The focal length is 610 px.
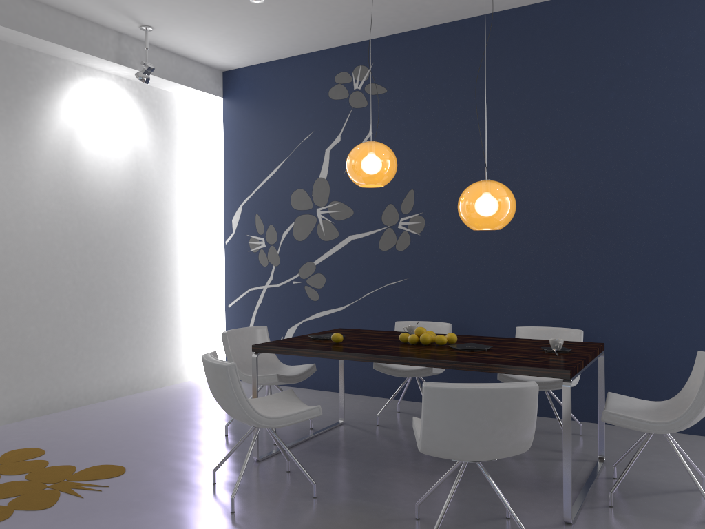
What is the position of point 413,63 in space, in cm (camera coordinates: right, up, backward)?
(57, 189, -574)

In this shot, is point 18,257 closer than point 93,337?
Yes

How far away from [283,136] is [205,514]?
424 centimetres

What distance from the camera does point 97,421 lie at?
518 centimetres

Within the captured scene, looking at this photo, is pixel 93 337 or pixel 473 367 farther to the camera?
pixel 93 337

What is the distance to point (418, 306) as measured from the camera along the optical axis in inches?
226

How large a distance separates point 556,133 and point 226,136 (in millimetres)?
3640

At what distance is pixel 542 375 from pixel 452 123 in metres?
3.06

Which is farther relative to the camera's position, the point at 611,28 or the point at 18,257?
the point at 18,257

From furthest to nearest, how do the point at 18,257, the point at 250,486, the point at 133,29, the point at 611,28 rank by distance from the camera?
1. the point at 133,29
2. the point at 18,257
3. the point at 611,28
4. the point at 250,486

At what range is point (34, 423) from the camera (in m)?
5.13

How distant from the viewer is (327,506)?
3333 millimetres

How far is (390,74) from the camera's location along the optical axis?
231 inches

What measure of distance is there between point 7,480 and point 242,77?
15.2 ft

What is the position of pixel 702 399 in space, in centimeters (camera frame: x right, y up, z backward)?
(177, -68, -309)

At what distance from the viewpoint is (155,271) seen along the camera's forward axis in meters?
6.48

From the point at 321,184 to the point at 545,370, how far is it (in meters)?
3.69

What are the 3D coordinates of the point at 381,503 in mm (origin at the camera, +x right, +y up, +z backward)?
(157, -1318, -3363)

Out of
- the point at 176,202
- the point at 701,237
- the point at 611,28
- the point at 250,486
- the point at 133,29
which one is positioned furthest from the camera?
the point at 176,202

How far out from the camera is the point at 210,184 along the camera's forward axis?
7.19 metres

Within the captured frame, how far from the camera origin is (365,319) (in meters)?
6.03

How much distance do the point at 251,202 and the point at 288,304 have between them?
47.6 inches

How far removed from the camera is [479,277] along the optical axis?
544cm
